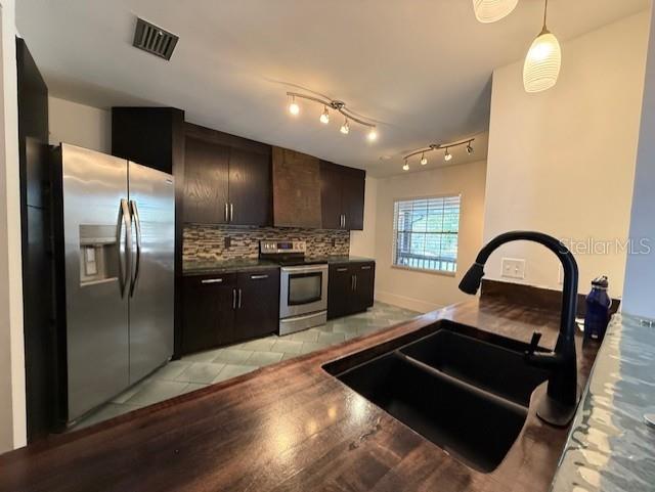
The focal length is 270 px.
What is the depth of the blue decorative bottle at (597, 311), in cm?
112.3
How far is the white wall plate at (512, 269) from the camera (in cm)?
173.3
